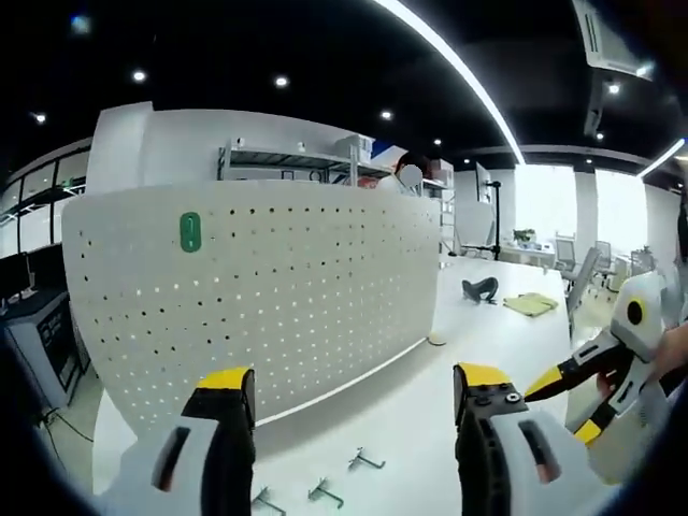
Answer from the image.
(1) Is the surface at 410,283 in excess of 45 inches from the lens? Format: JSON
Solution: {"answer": false}
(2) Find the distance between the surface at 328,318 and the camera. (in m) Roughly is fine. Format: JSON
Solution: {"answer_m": 0.35}
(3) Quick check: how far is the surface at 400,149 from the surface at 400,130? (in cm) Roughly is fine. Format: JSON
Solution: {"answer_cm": 43}
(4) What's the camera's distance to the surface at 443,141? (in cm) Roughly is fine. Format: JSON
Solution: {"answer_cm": 419}
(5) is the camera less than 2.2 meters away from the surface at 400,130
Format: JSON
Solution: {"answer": false}
